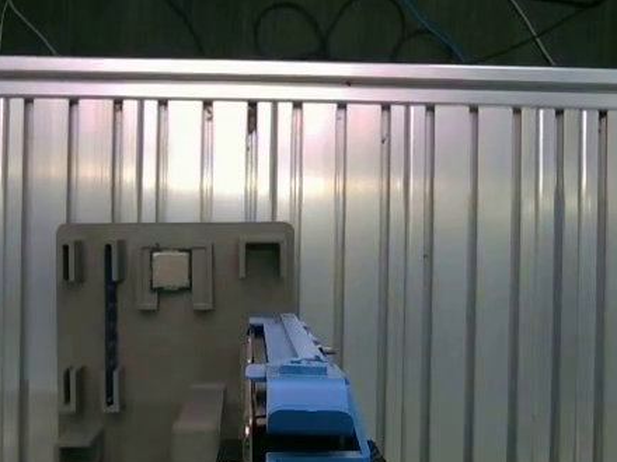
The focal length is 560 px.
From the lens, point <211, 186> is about 19 inches away.
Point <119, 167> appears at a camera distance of 19 inches.
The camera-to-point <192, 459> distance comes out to 13 inches.
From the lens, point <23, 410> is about 18 inches away.
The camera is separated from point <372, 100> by 20 inches.
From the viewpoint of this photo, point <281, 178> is 20 inches away.
